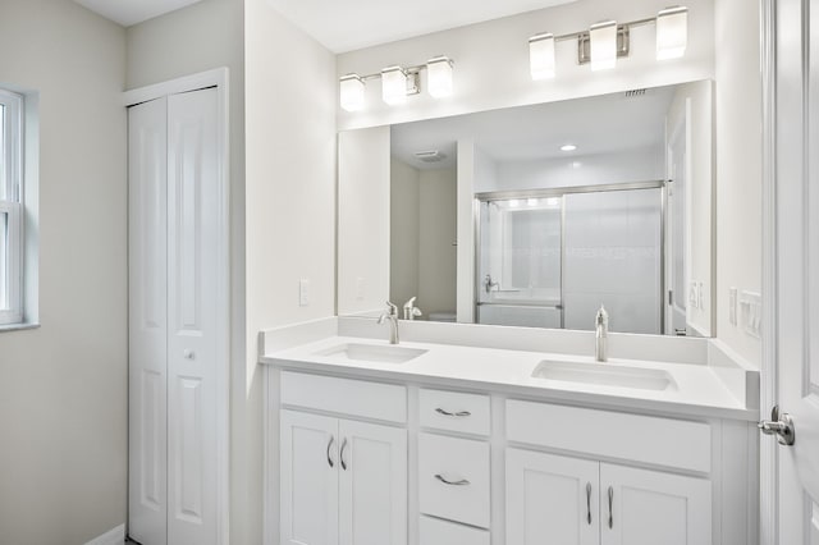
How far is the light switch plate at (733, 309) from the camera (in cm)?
151.0
